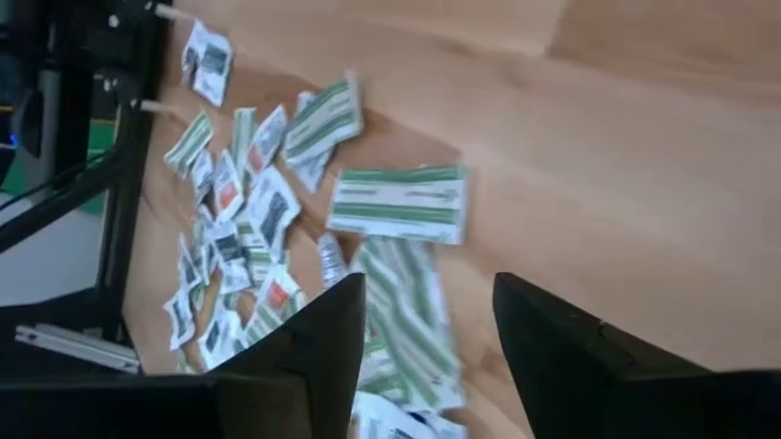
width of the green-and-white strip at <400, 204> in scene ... 0.034 m
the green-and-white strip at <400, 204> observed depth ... 0.197 m
